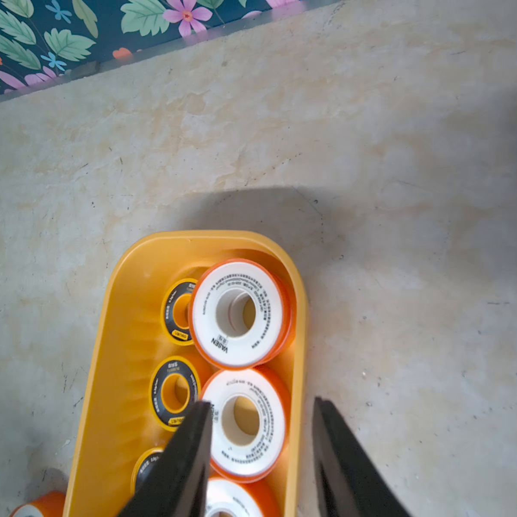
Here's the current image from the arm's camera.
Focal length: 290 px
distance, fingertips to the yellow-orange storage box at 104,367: 17.5cm.
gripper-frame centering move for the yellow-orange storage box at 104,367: 11.4cm left; 8.7cm down.
